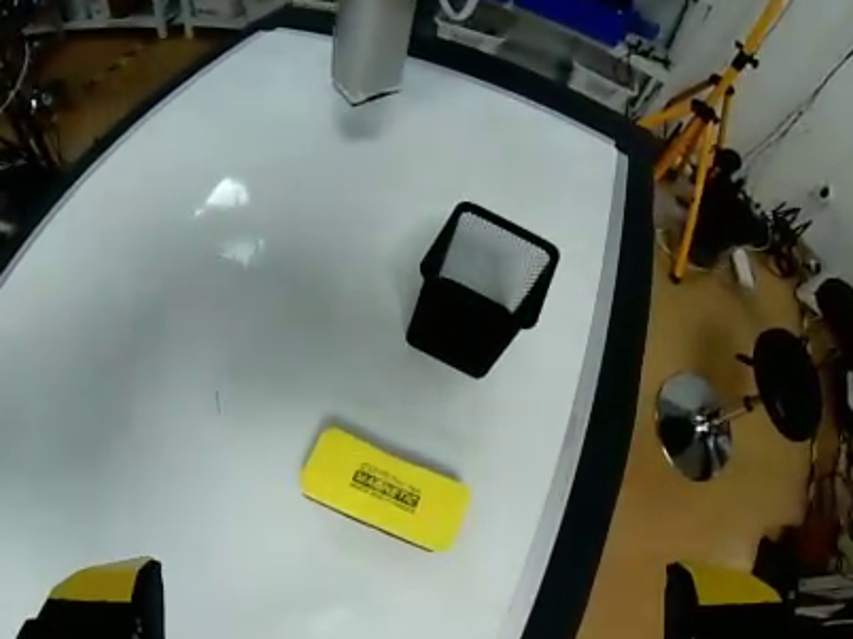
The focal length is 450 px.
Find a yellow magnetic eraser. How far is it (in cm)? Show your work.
Pixel: (383, 491)
Endpoints: (308, 457), (462, 524)
Apparent span = sqrt((462 - 308)^2 + (524 - 457)^2) = 168 px
Physical span ≈ 11.0 cm
Distance = focal length * physical span / apparent span = 450 * 11.0 / 168 = 29.5 cm
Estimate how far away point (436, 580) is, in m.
0.293
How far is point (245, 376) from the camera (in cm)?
32.5
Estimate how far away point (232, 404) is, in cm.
31.5
